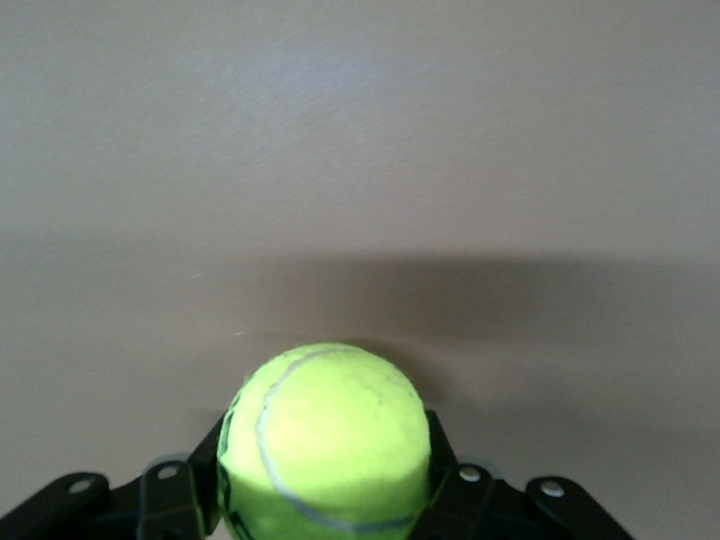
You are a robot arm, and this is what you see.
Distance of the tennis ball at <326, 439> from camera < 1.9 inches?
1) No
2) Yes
1
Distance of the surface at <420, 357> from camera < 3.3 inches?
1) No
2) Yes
1
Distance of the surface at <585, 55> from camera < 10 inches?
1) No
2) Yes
2
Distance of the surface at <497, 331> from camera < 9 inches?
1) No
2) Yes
2
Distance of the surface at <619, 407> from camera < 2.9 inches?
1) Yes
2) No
2
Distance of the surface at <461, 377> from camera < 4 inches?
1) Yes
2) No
2
